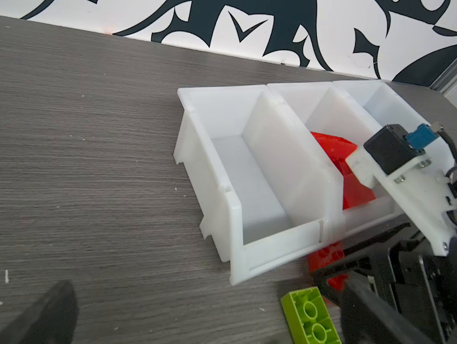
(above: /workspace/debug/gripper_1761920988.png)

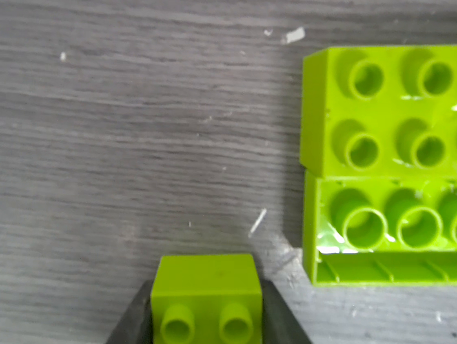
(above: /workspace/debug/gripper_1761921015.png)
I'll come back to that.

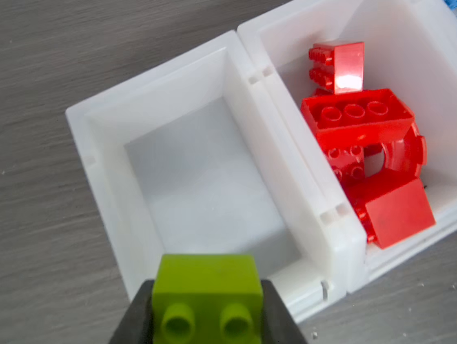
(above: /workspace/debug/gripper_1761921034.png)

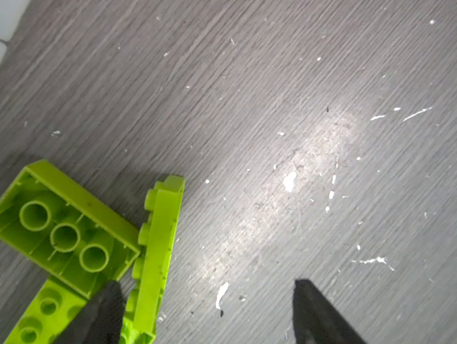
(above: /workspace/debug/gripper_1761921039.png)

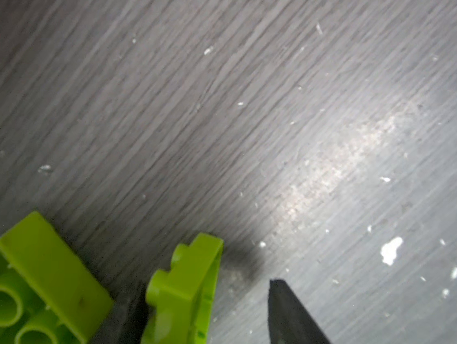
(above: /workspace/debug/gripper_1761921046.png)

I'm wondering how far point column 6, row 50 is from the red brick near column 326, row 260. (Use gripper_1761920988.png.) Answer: approx. 476 mm
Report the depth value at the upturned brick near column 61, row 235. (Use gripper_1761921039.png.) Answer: approx. 128 mm
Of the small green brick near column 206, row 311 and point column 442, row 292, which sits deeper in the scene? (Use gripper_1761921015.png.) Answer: point column 442, row 292
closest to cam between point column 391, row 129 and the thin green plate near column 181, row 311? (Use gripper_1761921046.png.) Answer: the thin green plate near column 181, row 311
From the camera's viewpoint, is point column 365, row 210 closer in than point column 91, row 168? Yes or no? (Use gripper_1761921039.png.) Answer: no
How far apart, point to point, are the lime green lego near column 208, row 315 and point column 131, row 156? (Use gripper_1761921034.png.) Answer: approx. 182 mm
